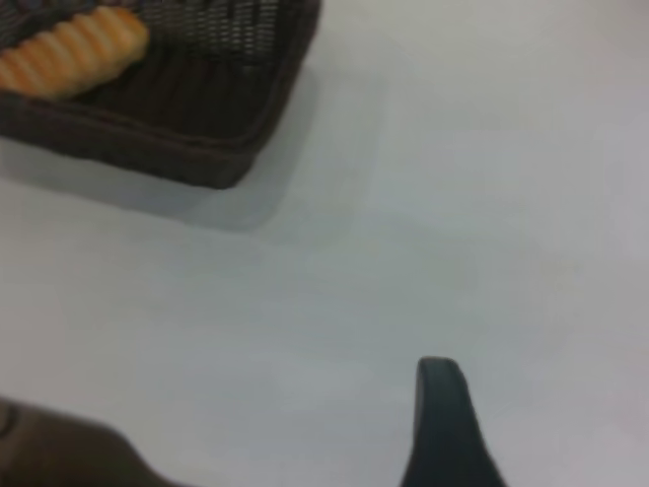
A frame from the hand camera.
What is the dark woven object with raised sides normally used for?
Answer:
Holding or carrying things
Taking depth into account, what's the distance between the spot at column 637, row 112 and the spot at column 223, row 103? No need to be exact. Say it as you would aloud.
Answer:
thirty-eight centimetres
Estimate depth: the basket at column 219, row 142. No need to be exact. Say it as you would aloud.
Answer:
forty-one centimetres
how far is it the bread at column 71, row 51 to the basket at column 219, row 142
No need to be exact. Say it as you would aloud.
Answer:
nineteen centimetres
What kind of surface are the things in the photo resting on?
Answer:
They are on a plain, smooth, whitish surface.
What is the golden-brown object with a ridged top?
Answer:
A piece of bread
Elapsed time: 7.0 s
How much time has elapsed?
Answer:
The elapsed time is 7.0 seconds.
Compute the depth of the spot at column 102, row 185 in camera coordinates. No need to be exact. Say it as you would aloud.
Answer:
fifty-one centimetres
